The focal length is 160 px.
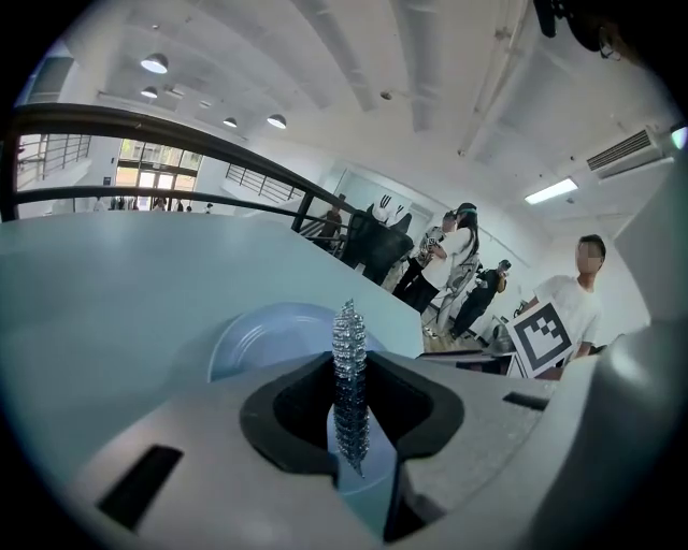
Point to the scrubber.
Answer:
(348,370)

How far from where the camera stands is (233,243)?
403mm

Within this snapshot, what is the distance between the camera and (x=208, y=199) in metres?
0.51

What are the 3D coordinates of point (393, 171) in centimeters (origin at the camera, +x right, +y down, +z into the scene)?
(117.9, -249.3, 346.1)

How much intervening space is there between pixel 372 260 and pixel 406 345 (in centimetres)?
96.9

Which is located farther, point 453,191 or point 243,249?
point 453,191

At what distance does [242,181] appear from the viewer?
16.310ft

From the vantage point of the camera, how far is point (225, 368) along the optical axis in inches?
5.09

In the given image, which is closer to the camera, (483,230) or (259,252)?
(259,252)

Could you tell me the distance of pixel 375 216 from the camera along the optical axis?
106.6 cm

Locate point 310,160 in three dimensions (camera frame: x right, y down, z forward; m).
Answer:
(-1.022, -3.341, 4.148)

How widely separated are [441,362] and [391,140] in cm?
473.2

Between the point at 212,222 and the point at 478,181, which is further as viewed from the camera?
the point at 478,181

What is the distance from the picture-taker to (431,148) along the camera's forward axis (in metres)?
3.00

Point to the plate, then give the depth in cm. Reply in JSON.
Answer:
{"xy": [268, 333], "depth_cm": 20.6}

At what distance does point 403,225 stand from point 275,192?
198.50 inches

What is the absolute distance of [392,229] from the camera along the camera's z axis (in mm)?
1149

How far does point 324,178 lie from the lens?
14.495 feet

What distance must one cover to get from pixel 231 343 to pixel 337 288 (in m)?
0.34
